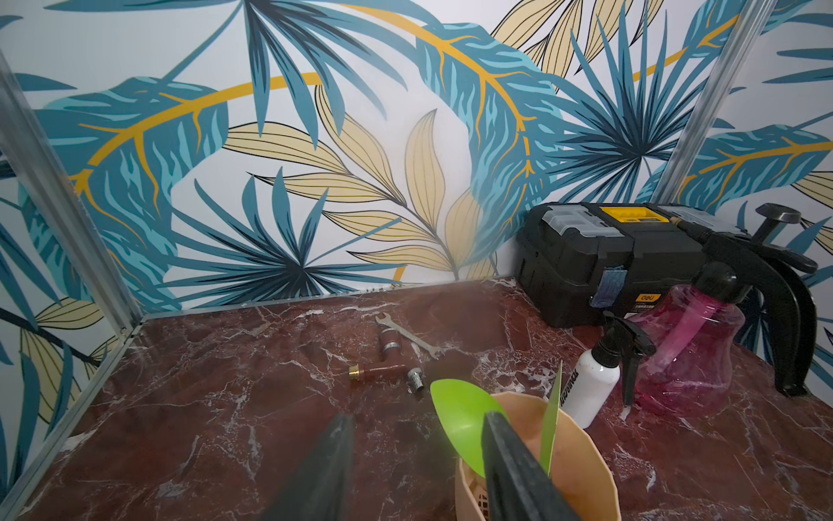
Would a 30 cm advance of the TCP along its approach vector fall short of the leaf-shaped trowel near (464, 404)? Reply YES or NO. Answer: NO
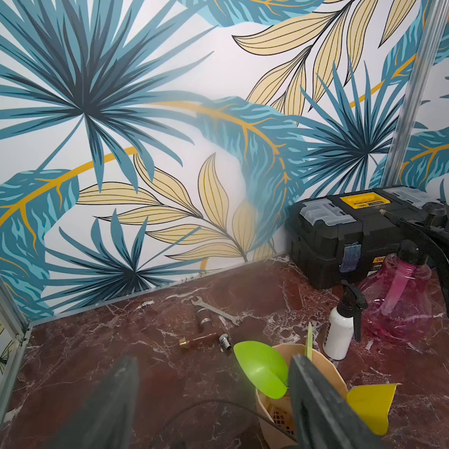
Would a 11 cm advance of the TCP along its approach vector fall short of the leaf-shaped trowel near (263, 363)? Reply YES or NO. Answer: YES
